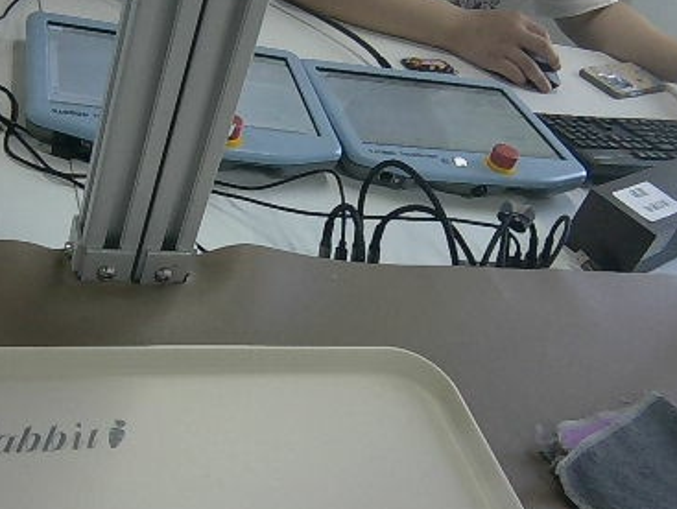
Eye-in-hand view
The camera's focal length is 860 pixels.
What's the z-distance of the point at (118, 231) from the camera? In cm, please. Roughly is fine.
46 cm
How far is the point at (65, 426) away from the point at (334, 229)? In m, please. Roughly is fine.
0.39 m
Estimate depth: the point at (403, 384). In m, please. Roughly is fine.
0.50 m
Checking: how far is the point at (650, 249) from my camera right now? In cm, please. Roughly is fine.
87 cm
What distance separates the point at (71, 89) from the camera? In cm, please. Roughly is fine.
78 cm
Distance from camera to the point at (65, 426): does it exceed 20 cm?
Yep
